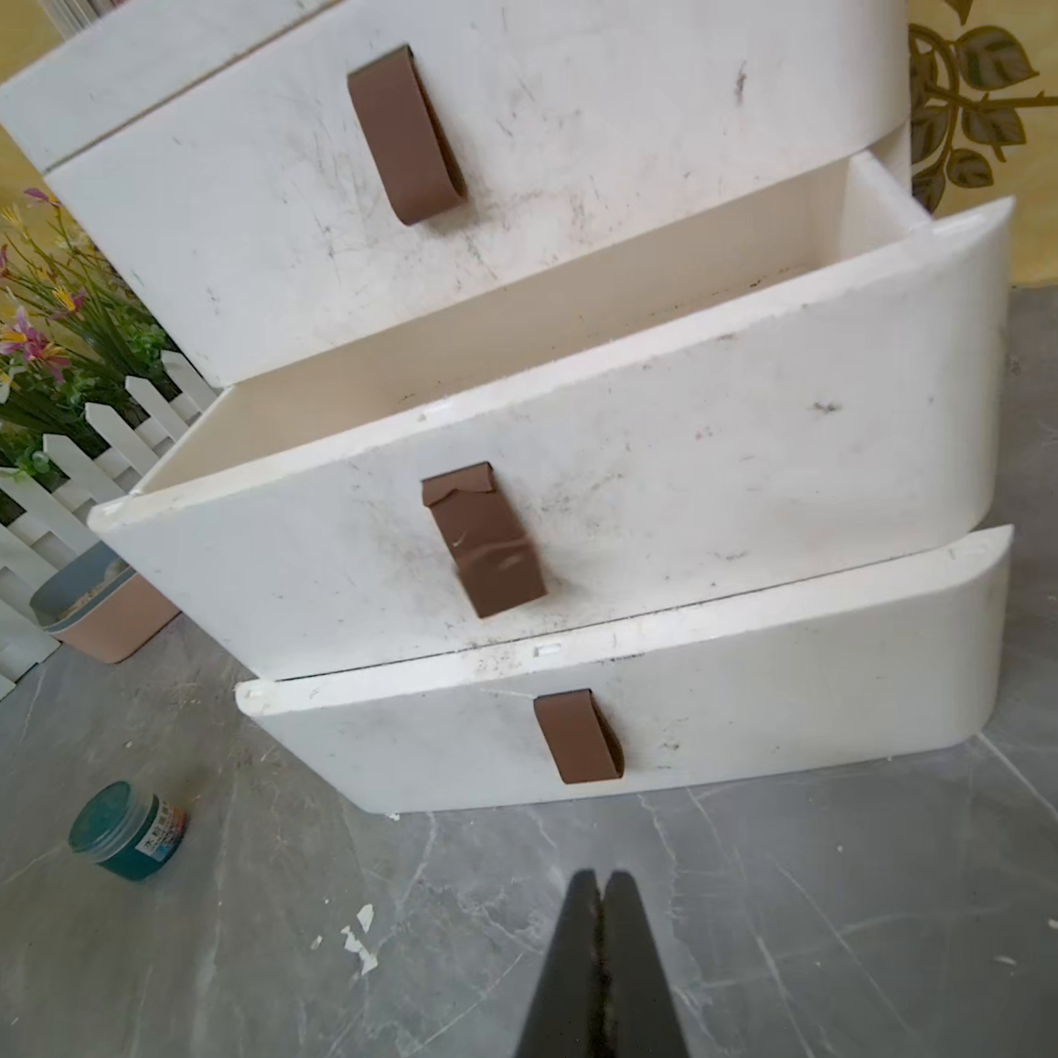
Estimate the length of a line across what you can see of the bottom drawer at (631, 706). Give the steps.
Real size ≈ 23.7 cm
Edges: (317, 771), (1001, 630)
Size in pixels = √((1001 - 317)² + (771 - 630)²) = 698 px
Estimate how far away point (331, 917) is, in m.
0.238
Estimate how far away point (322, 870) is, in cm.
25.4
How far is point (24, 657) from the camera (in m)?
0.453
